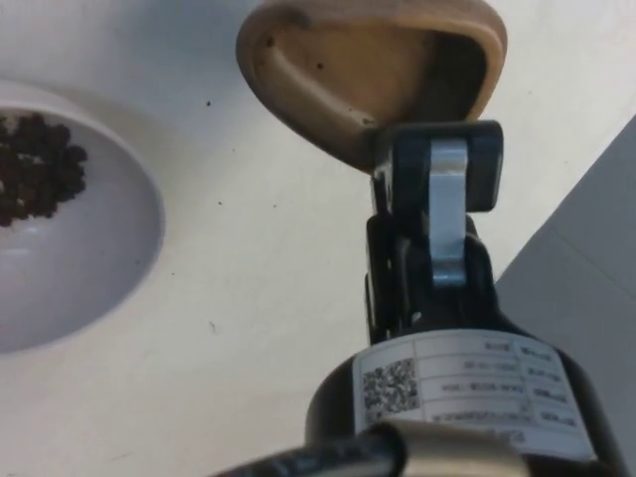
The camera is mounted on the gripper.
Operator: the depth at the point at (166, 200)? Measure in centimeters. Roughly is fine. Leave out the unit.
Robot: 32
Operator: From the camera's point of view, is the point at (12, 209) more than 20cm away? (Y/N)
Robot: Y.
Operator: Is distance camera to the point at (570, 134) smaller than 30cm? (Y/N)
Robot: N.
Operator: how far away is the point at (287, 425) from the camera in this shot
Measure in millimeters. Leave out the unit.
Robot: 541
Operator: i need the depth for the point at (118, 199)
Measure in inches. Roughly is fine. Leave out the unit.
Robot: 11
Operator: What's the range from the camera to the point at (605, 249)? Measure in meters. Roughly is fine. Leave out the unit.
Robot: 1.05
